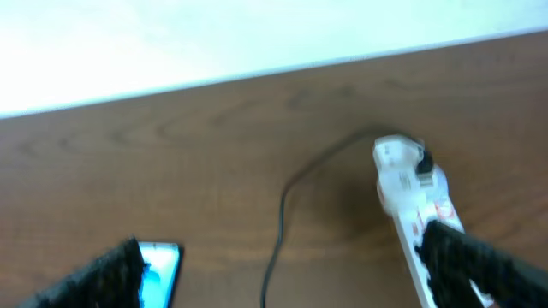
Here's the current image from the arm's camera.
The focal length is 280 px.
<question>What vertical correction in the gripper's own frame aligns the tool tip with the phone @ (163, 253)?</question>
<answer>down 7.6 in</answer>
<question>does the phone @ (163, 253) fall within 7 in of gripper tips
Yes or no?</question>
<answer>no</answer>
